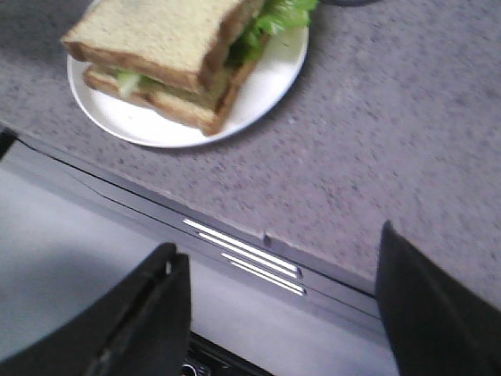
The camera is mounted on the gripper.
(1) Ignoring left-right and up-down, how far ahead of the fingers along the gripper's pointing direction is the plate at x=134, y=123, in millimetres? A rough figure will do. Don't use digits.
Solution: Two hundred sixteen millimetres.
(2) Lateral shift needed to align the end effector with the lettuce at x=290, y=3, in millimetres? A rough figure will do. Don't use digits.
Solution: Right eight millimetres.
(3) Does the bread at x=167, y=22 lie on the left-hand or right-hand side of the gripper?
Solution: Left.
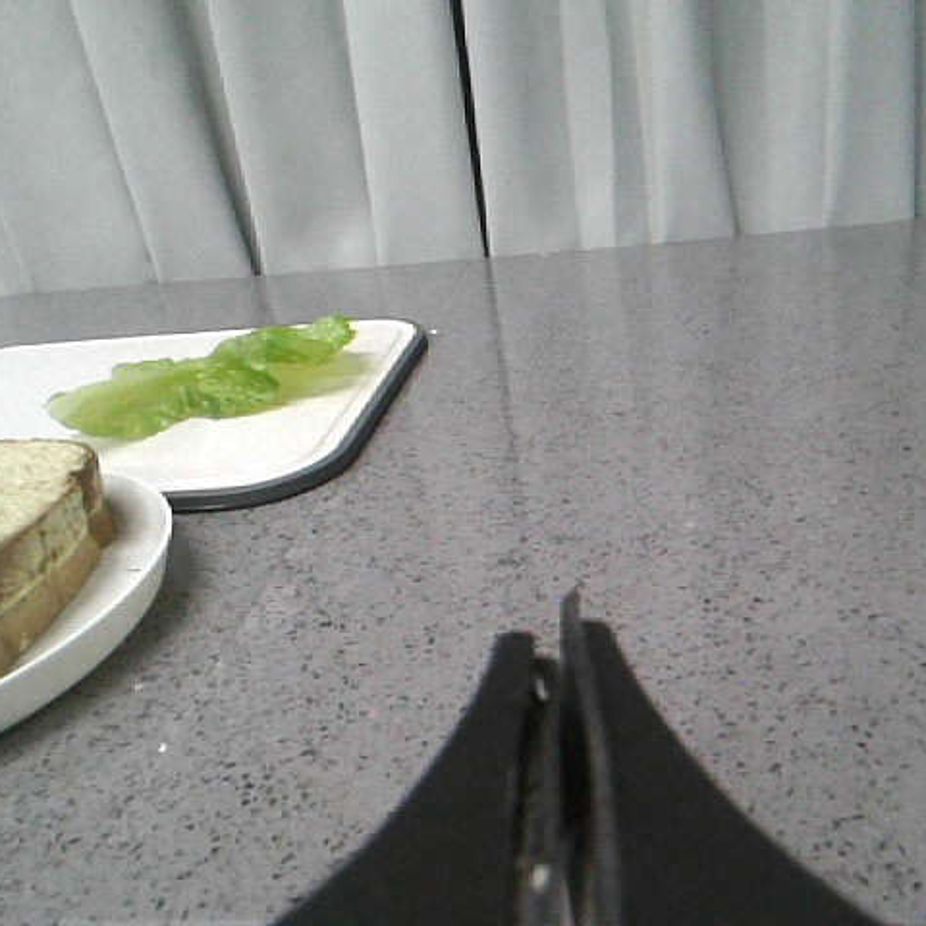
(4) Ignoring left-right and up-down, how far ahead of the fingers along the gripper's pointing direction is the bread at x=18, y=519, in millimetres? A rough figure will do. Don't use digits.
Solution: One hundred eighty millimetres.
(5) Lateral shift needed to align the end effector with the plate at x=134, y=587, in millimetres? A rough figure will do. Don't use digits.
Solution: Left one hundred thirty-one millimetres.
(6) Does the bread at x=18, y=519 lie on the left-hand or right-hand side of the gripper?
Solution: Left.
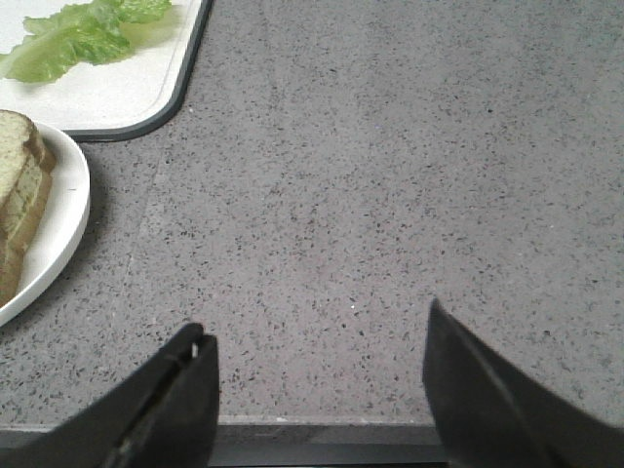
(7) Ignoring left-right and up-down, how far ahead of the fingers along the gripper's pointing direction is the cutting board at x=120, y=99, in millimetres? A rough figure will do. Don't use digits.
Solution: Two hundred eighty-three millimetres.
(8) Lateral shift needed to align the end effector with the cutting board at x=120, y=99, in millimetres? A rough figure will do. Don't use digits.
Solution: Left one hundred fifty millimetres.
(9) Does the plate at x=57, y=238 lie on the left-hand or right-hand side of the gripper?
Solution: Left.
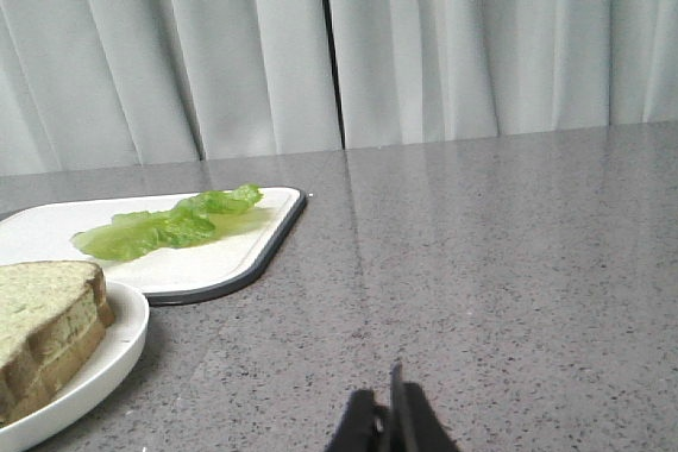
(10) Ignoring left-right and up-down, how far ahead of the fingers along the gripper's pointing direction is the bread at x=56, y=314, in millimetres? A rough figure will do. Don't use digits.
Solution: One hundred seventy-five millimetres.
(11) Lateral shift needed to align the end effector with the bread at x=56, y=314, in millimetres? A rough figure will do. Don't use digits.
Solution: Left one hundred sixty-eight millimetres.
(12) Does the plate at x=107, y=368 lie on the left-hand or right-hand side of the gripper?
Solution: Left.
